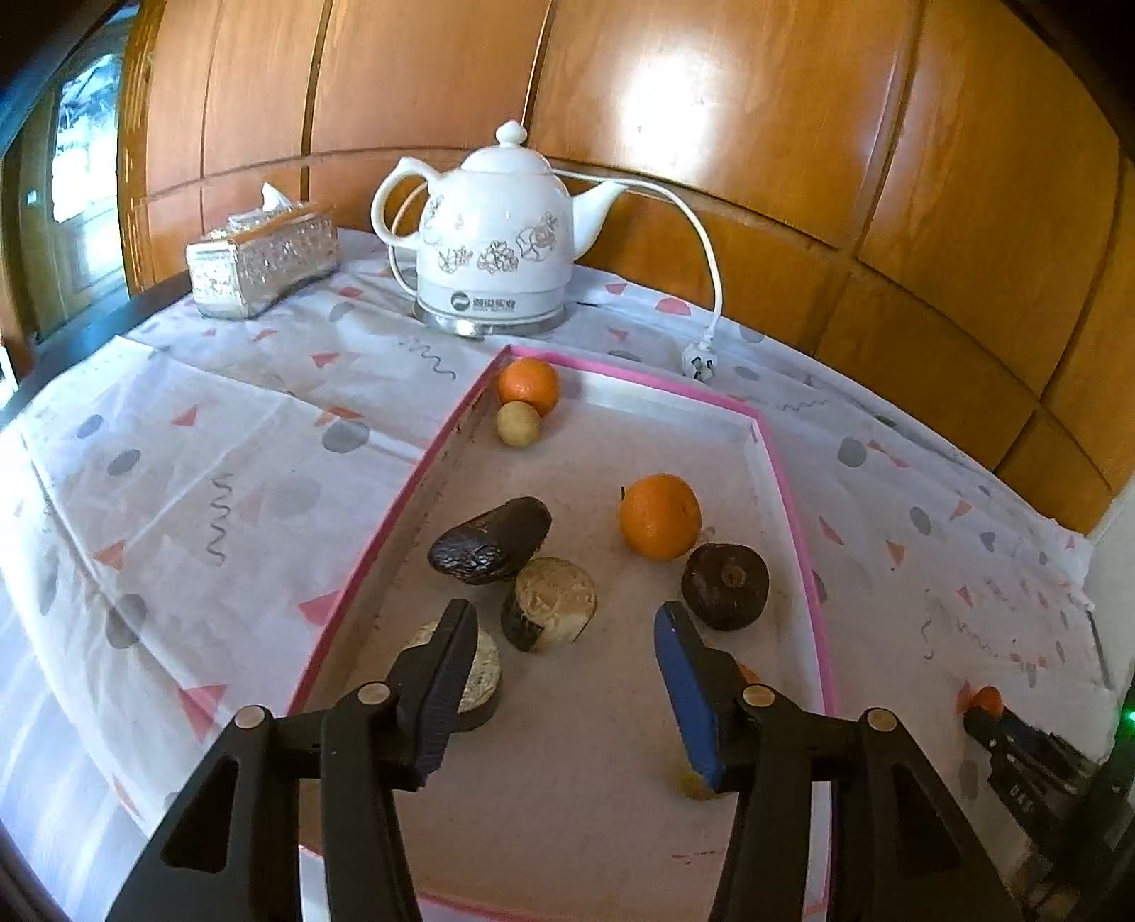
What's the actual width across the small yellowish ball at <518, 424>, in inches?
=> 1 inch.
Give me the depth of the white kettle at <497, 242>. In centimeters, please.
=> 30 centimeters.
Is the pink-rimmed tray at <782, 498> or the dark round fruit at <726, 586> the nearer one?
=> The dark round fruit.
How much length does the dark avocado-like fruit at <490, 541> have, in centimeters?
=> 5 centimeters.
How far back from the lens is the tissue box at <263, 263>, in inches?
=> 13 inches.
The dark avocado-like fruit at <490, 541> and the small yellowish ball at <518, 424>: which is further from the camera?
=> The small yellowish ball.
